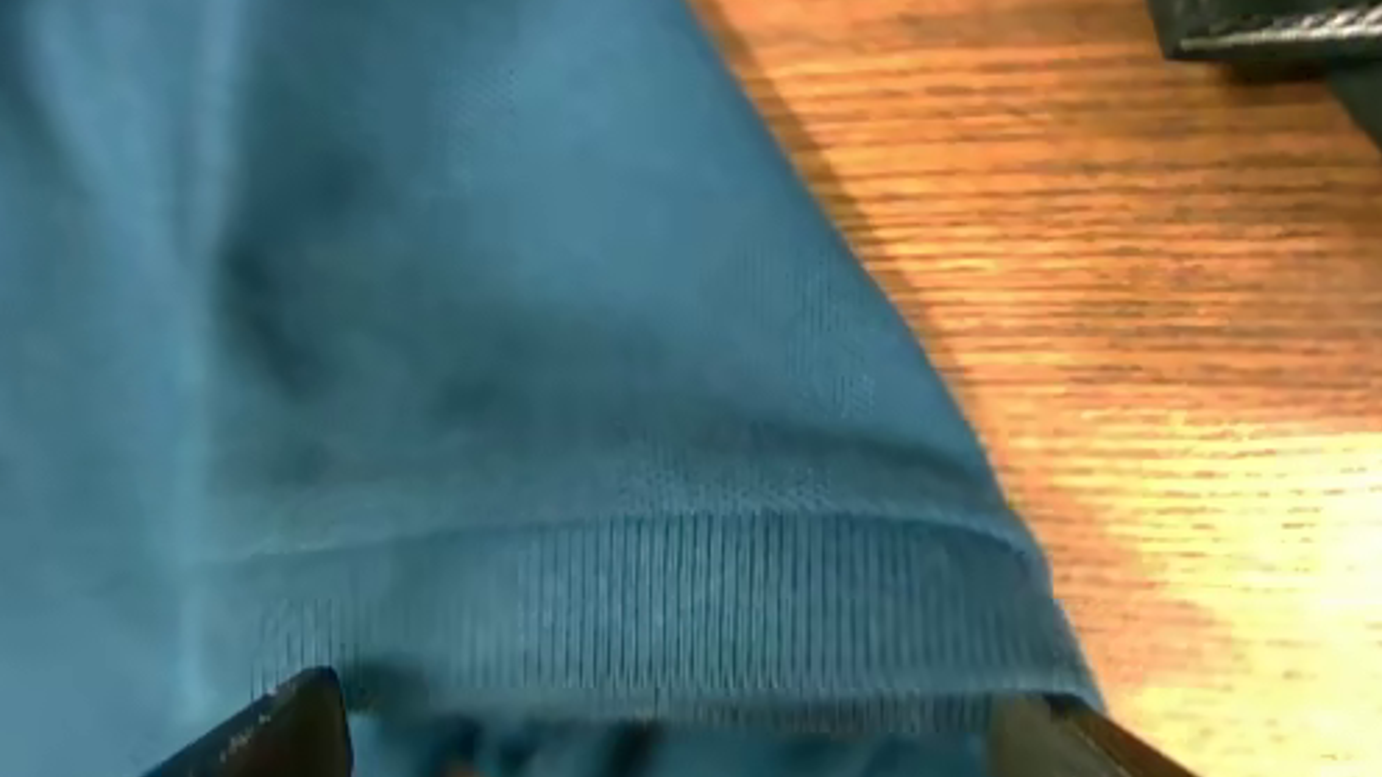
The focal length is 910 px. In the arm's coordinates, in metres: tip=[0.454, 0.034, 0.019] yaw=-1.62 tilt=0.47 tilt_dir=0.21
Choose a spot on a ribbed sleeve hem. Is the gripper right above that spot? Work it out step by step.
Ribbed sleeve hem: pixel (645, 616)
Spot straight below the gripper: (700, 682)
Error right in the image ≈ -0.006 m
Error up in the image ≈ 0.007 m
Image right, in the arm's axes = (cos(yaw), sin(yaw)) = (cos(-1.62), sin(-1.62)) = (-0.049, -0.999)
Image up, in the arm's axes = (-sin(yaw), cos(yaw)) = (0.999, -0.049)
Move = error right × image right + error up × image up = -0.006 × (-0.049, -0.999) + 0.007 × (0.999, -0.049) = (0.007, 0.006) m
Target = tip + move = (0.454, 0.034) + (0.007, 0.006) = (0.461, 0.040) m
Distance to move = √(0.007² + 0.006²) = 0.009 m
Lined up (within 0.02 m)? 0.009 < 0.02, so yes
